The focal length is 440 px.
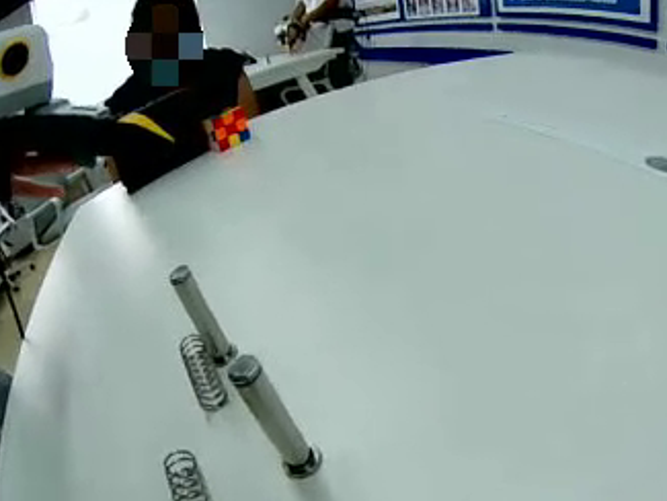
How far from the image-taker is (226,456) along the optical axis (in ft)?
0.567

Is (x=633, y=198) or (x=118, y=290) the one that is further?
(x=118, y=290)

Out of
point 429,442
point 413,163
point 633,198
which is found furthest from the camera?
point 413,163

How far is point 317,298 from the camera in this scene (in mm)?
252

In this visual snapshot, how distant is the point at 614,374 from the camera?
0.487 ft

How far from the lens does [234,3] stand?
3.984 metres

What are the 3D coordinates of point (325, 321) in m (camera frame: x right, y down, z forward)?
(-0.005, 0.038, 0.233)

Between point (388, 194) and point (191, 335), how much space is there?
19.4cm

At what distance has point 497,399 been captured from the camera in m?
0.158

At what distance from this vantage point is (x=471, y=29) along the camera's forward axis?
2.763 meters

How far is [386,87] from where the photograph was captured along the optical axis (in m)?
0.780

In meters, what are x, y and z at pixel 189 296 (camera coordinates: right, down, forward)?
(-0.072, 0.020, 0.206)

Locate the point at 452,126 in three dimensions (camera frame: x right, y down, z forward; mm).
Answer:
(131, -149, 481)

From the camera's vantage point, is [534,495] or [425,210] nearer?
[534,495]

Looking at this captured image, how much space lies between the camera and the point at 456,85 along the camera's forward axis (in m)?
0.700

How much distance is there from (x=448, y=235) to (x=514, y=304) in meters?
0.083

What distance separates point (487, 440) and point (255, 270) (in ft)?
0.665

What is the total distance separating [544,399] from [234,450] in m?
0.136

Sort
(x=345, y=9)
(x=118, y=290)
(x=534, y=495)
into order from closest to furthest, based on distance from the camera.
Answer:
(x=534, y=495)
(x=118, y=290)
(x=345, y=9)

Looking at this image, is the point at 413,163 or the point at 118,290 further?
the point at 413,163

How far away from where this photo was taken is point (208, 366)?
21.8 cm

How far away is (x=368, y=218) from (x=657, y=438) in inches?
9.56

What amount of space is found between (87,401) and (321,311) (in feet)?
0.547
